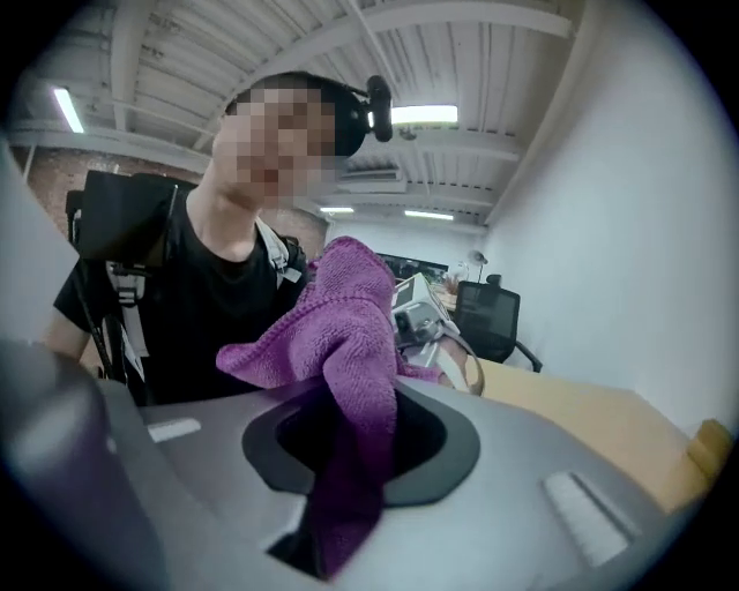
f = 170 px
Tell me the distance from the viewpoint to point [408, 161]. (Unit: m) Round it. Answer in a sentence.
Point [408, 161] is at a depth of 2.6 metres.
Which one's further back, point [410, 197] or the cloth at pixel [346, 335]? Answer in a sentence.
Ranking point [410, 197] and the cloth at pixel [346, 335] by depth, the farther comes out as point [410, 197].
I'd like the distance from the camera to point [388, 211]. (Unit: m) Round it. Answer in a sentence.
In this image, the depth of point [388, 211] is roughly 4.2 metres.
